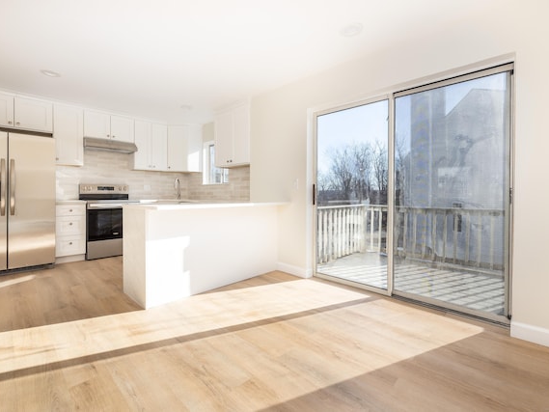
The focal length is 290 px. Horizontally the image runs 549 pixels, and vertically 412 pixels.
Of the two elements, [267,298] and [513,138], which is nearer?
[513,138]

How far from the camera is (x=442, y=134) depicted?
2.58 m

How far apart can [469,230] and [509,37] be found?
57.3 inches

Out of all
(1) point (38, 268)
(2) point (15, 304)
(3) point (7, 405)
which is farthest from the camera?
(1) point (38, 268)

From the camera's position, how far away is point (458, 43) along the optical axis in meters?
2.35

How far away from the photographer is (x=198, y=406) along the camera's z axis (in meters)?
1.38

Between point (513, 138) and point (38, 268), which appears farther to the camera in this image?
point (38, 268)

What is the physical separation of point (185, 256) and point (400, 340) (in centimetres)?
199

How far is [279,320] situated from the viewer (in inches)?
92.8

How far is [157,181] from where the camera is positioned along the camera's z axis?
5730 mm

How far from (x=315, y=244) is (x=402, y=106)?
70.7 inches

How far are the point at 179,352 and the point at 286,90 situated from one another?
3.15 meters

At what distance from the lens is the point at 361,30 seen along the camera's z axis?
2.47 metres

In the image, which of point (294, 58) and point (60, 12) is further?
point (294, 58)

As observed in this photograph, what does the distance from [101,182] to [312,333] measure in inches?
178

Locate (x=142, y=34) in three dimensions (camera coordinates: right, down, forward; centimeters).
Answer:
(-116, -150, 250)

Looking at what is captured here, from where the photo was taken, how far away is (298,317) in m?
2.41

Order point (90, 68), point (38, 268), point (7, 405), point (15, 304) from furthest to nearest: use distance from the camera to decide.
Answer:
point (38, 268) → point (90, 68) → point (15, 304) → point (7, 405)

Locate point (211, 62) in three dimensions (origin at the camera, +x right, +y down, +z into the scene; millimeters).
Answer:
(-671, -1530, 3060)

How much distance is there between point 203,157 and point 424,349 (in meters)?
4.86

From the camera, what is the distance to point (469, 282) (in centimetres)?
249

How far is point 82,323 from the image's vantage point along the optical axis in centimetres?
224

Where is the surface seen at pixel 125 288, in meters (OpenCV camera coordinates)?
(-1.52, 0.85, 2.90)
